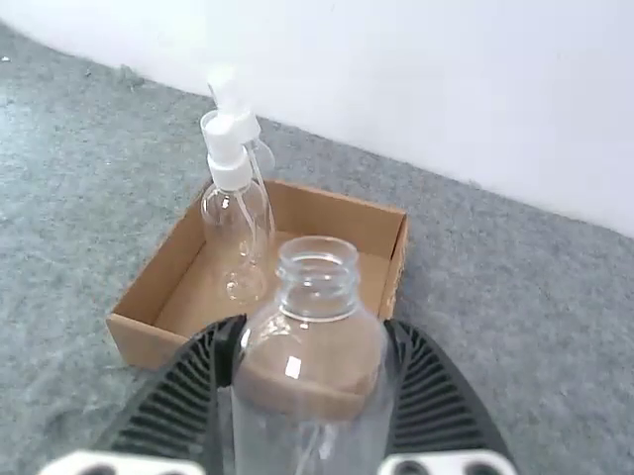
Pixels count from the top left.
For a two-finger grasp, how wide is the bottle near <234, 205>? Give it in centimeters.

4.2

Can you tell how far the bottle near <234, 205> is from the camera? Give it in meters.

0.272

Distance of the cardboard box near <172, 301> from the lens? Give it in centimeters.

32.9

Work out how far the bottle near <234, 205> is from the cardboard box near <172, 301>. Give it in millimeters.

105

